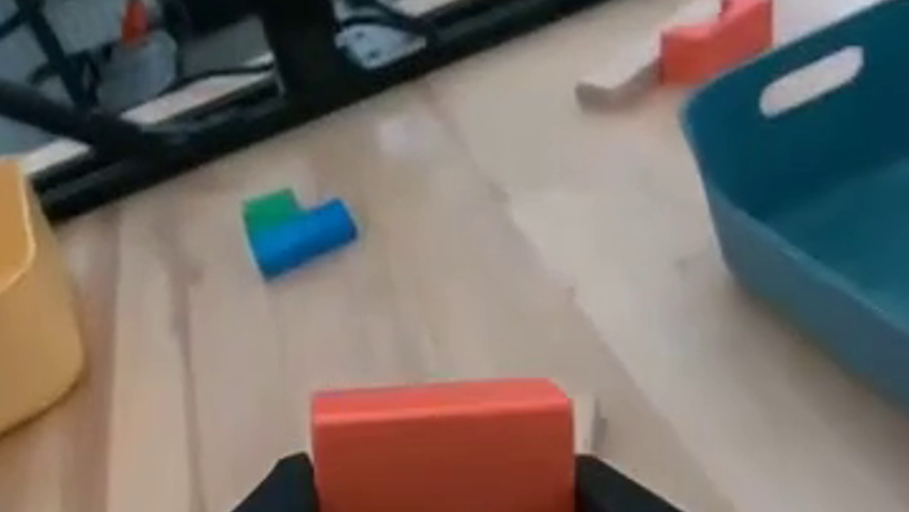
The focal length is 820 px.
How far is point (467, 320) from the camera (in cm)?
38.7
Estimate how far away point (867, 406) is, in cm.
28.2
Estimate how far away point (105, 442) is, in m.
0.408
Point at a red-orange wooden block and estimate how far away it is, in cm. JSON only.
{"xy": [707, 46], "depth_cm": 45.9}
